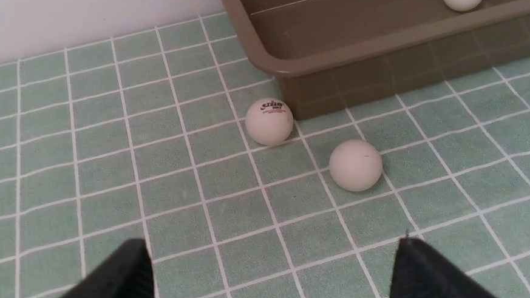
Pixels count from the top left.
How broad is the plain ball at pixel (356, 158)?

3.9 centimetres

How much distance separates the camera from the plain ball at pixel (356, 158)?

40.4 centimetres

